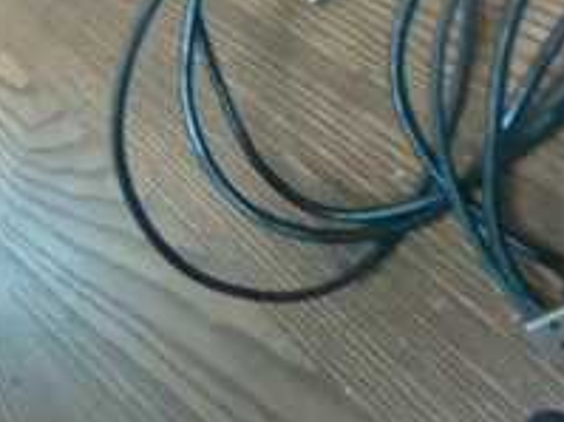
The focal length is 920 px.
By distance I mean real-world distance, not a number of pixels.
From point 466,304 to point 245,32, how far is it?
154 mm

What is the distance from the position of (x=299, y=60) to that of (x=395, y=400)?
0.443 ft

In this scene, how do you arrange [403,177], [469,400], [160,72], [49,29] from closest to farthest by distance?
1. [469,400]
2. [403,177]
3. [160,72]
4. [49,29]

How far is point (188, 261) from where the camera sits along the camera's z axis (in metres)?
0.38

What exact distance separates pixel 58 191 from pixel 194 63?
0.10 m

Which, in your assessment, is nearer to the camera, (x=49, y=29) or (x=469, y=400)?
(x=469, y=400)

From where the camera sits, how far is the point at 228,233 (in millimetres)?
372

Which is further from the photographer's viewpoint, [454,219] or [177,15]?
[177,15]

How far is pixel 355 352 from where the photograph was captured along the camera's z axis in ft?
1.06

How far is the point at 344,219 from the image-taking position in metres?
0.32

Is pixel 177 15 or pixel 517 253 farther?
pixel 177 15

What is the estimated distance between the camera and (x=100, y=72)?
45.6 cm

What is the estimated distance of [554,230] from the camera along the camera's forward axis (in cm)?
29.0

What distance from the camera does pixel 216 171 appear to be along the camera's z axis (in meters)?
0.38

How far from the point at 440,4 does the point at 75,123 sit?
20.6 centimetres

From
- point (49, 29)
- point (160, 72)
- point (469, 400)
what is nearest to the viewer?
point (469, 400)

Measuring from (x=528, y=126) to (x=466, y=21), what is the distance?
0.146 ft

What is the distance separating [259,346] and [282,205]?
0.05 m

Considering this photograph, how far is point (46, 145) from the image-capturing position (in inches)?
18.61

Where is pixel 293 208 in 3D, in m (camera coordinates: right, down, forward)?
(0.003, -0.002, 0.353)

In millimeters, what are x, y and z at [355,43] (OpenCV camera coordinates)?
(26, -62, 352)

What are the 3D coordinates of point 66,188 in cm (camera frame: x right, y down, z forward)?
(-10.7, -1.1, 45.2)

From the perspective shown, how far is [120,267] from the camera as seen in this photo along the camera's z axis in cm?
41.1
